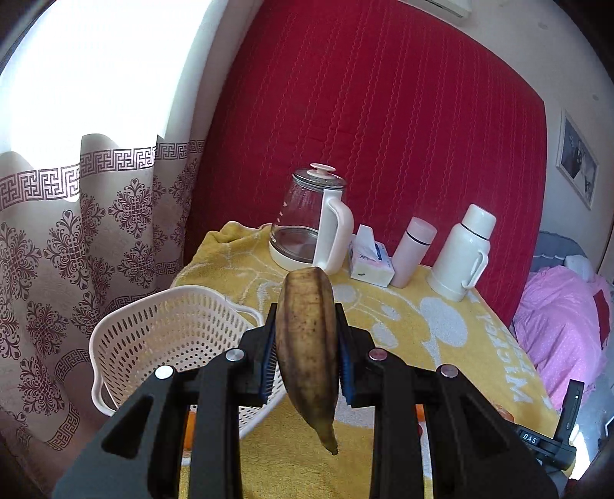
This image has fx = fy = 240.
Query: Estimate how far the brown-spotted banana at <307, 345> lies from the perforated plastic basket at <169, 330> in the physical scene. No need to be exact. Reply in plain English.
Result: Straight-line distance, the perforated plastic basket at <169, 330> to the brown-spotted banana at <307, 345>: 0.22 m.
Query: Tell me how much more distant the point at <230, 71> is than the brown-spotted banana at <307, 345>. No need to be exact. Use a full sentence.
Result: In this image, the point at <230, 71> is behind the brown-spotted banana at <307, 345> by roughly 0.63 m.
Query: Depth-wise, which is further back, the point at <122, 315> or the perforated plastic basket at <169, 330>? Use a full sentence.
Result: Comparing the perforated plastic basket at <169, 330> and the point at <122, 315>, the more distant object is the perforated plastic basket at <169, 330>.
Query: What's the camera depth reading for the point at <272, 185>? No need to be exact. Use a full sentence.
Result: In this image, the depth of the point at <272, 185> is roughly 0.84 m.
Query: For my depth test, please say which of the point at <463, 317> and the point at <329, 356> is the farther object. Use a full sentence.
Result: Looking at the point at <463, 317> and the point at <329, 356>, the one further back is the point at <463, 317>.
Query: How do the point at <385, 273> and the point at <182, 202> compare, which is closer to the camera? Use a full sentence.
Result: Looking at the point at <385, 273> and the point at <182, 202>, the camera sits closer to the point at <385, 273>.
